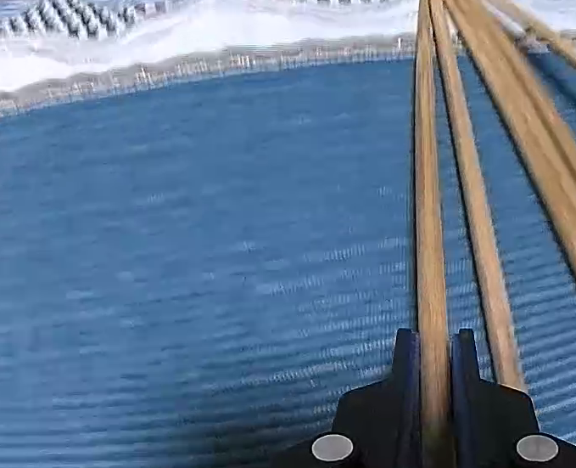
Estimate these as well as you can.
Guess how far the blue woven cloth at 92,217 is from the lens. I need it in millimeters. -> 172 mm.
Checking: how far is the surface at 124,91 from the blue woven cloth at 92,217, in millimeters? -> 61 mm.
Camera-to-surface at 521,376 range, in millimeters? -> 130 mm.
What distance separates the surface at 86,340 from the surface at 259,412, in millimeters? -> 57 mm.
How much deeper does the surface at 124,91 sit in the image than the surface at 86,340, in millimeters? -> 56 mm.
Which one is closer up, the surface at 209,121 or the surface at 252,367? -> The surface at 252,367.
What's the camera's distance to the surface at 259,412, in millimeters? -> 135 mm.
